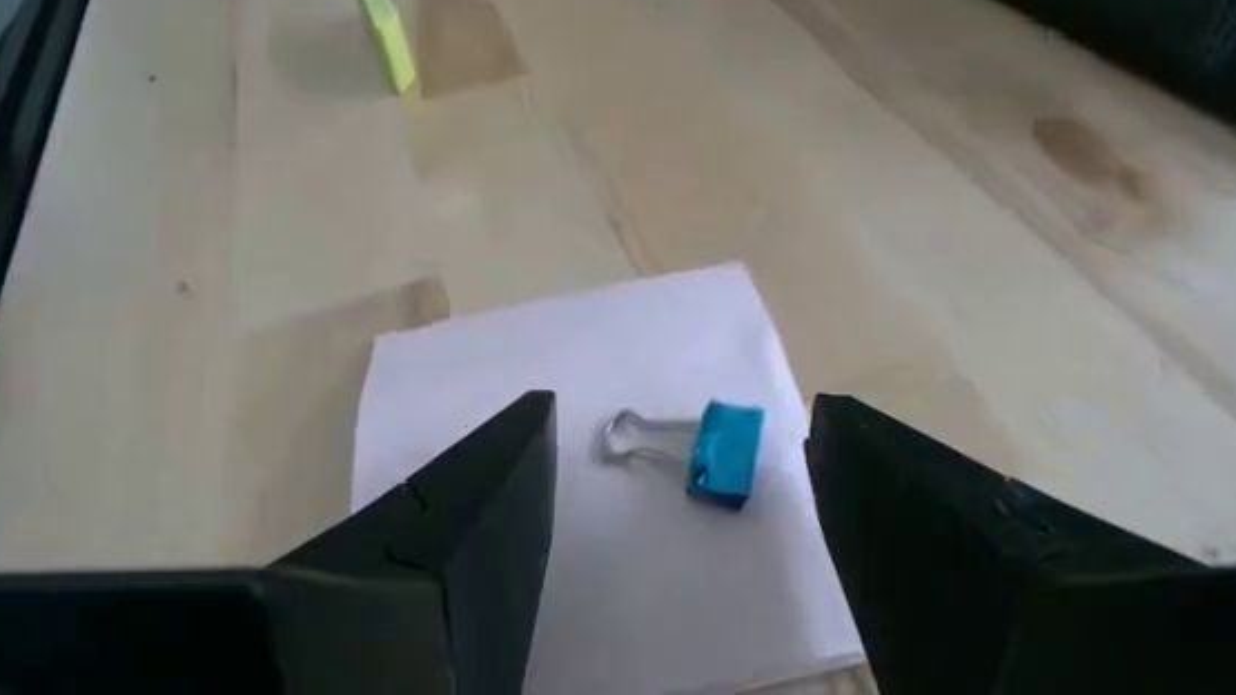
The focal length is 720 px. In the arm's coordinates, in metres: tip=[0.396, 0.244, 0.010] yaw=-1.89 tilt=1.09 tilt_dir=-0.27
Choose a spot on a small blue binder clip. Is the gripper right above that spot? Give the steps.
Small blue binder clip: at (720, 448)
Where the gripper would land: (695, 454)
Error right in the picture ≈ 0.004 m
Error up in the picture ≈ 0.000 m
Picture right, in the arm's axes = (cos(yaw), sin(yaw)) = (cos(-1.89), sin(-1.89)) = (-0.314, -0.949)
Picture up, in the arm's axes = (-sin(yaw), cos(yaw)) = (0.949, -0.314)
Move = error right · picture right + error up · picture up = 0.004 · (-0.314, -0.949) + 0.000 · (0.949, -0.314) = (-0.001, -0.004) m
New position = tip + move = (0.396, 0.244) + (-0.001, -0.004) = (0.395, 0.240) m
Length of the move = √((-0.001)² + (-0.004)²) = 0.004 m
Lined up (within 0.02 m)? 0.004 < 0.02, so yes
